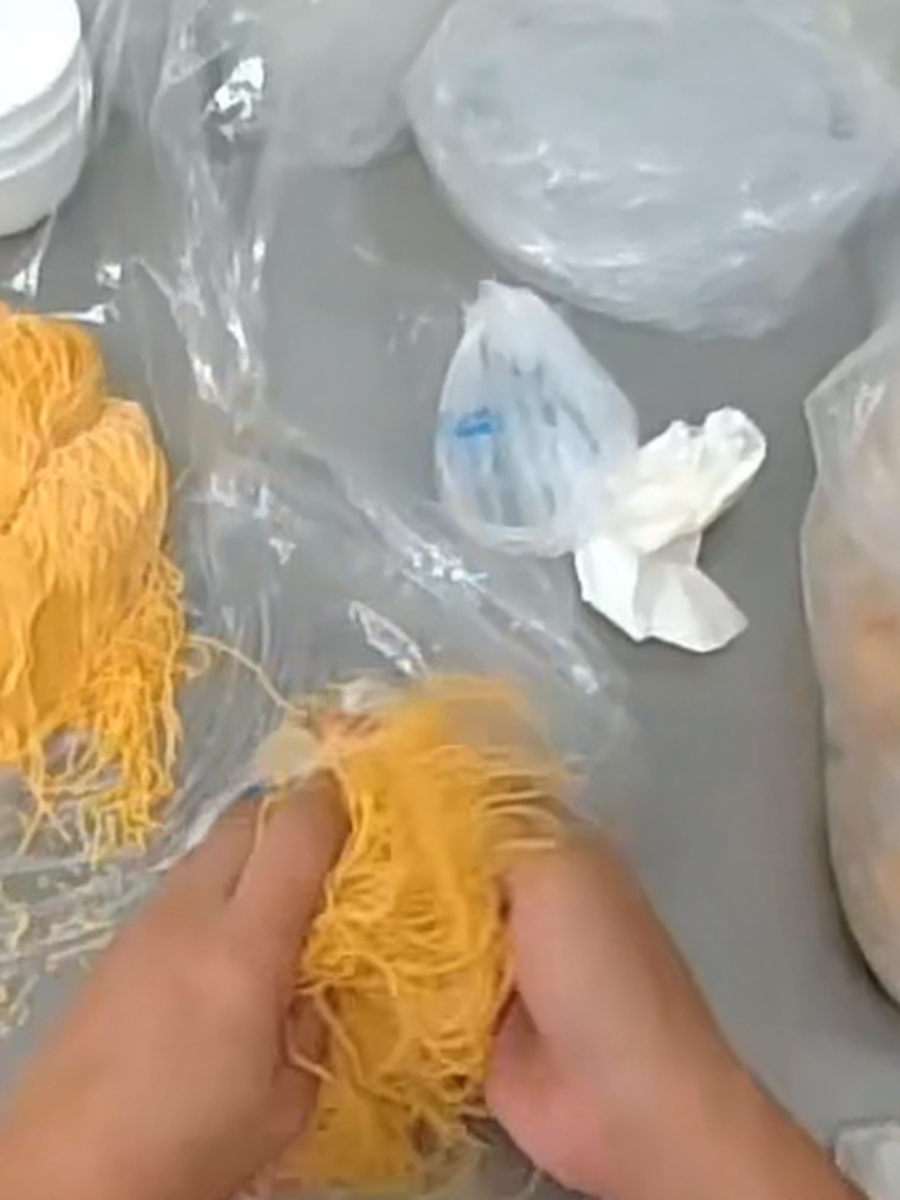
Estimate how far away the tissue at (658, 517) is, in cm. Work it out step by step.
Edge pixels: (711, 412), (710, 653)
True size ≈ 8.7 cm
Size in pixels = √((711 − 710)² + (653 − 412)²) = 241 px
Focal length ≈ 1540 px
Depth = focal length × true size ÷ size in pixels = 1540 × 8.7 ÷ 241 = 55.6 cm
